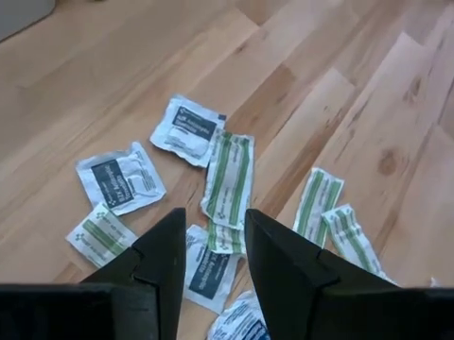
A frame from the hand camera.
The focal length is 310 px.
need to line the fingers up with the long striped strip at x=228, y=175, which way, left or right?
1. left 2. right
2
Forward distance along the approach axis, fingertips to the long striped strip at x=228, y=175?
1. 145 mm 2. 243 mm
1
